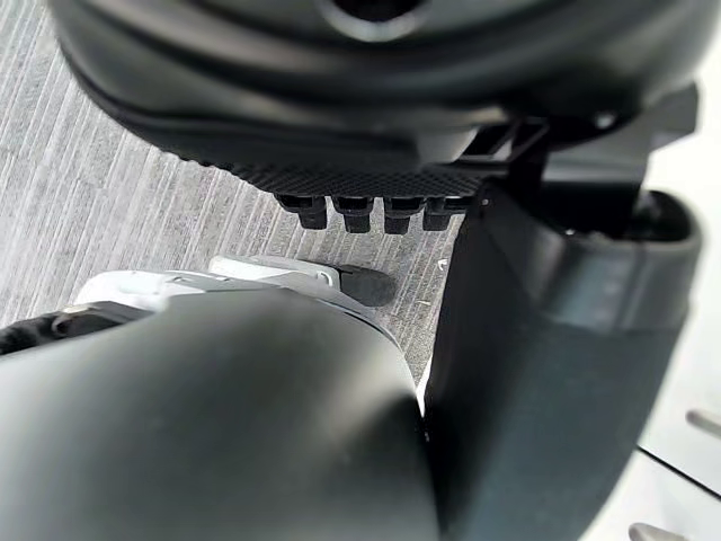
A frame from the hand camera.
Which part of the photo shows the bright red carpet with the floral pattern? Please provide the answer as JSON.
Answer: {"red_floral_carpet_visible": false, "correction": "The floor covering in view is grey with a streaked, linear pattern."}
does the grey striped floor at [101, 191] exceed 36 cm in distance from the camera
(yes/no)
Answer: Yes.
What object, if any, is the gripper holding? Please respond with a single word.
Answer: Nothing
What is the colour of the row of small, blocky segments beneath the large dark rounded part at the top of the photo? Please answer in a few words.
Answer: They are black.
Find the distance between the point at [327, 56] and the grey striped floor at [101, 191]. Measure in cm. Reply in plain English.
Answer: Somewhere around 74.2 cm.
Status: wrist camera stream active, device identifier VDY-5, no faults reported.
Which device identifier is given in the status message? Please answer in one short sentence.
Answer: The device identifier is VDY-5.
